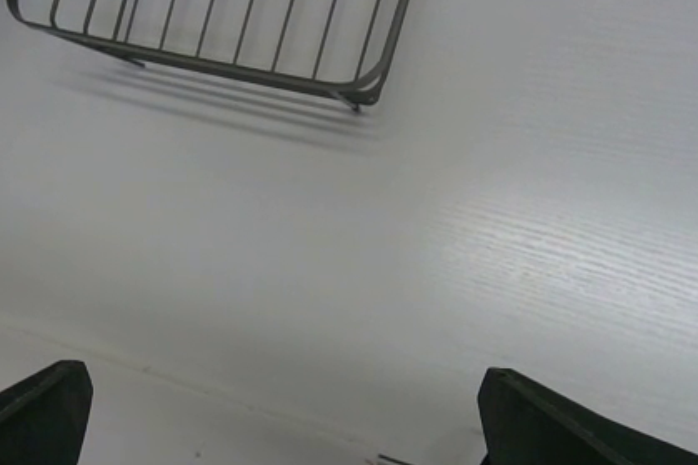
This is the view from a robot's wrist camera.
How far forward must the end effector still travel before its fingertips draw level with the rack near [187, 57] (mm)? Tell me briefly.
Approximately 286 mm.
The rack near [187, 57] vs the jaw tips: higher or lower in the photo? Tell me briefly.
The rack near [187, 57] is higher in the photo.
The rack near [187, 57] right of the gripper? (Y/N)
N.
